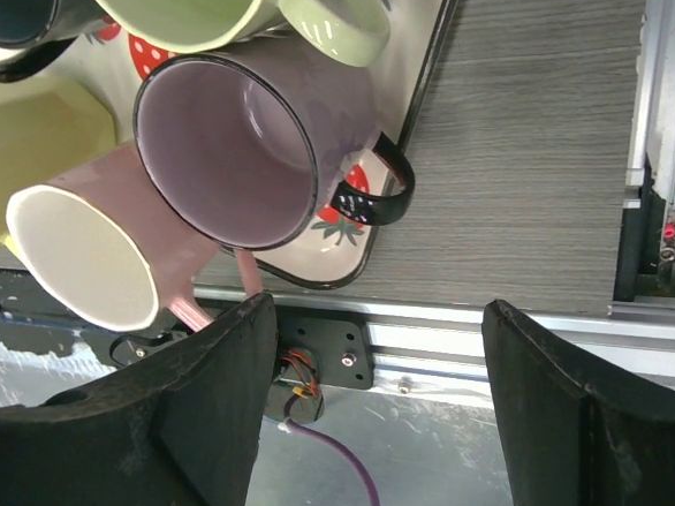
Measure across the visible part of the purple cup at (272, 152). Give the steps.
True size: about 7.4 cm
Endpoints: (250, 41), (291, 239)
Apparent size = sqrt((291 - 250)^2 + (239 - 41)^2) = 202 px
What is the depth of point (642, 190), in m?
0.274
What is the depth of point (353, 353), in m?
0.372
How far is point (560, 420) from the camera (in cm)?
8.3
